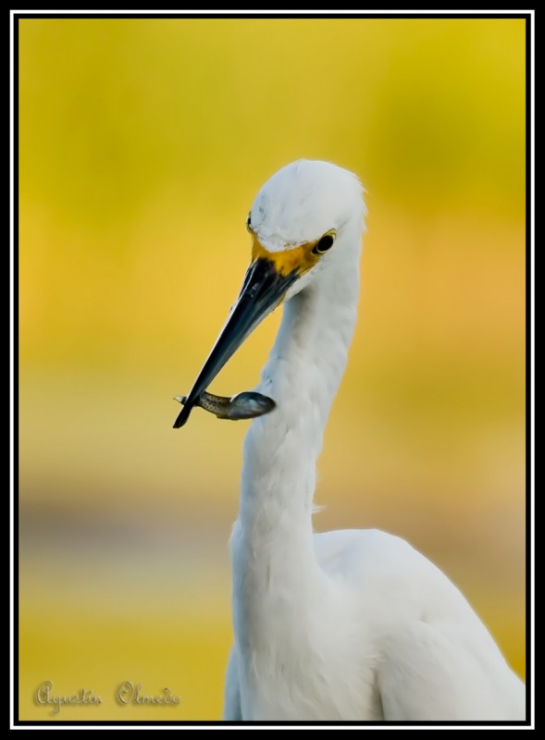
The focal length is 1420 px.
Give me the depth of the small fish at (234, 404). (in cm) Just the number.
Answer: 49.9
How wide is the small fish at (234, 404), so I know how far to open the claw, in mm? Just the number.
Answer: 10
